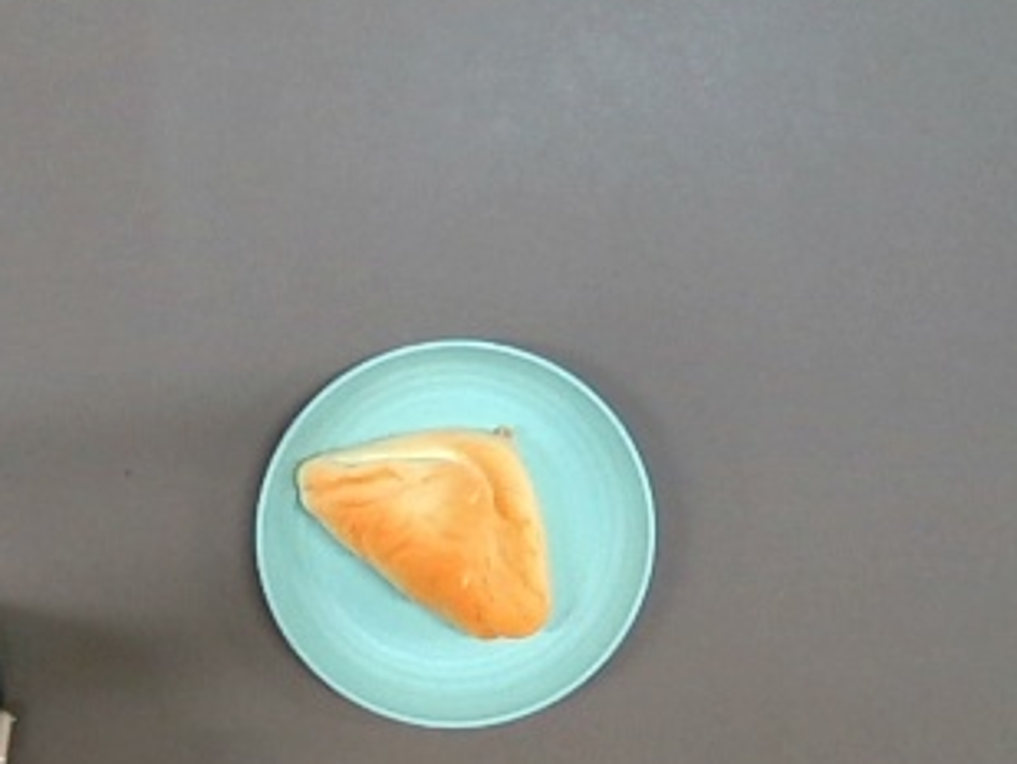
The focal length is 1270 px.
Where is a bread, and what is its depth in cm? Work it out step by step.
Pixel: (436, 505)
Opposite edges: (357, 554), (542, 523)
Size in the image = sqrt((542 - 357)^2 + (554 - 523)^2) = 188 px
Actual size: about 9.3 cm
Depth = focal length * actual size / size in the image = 1270 * 9.3 / 188 = 62.8 cm
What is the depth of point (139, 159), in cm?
62.7
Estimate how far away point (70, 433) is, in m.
0.649
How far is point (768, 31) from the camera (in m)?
0.620
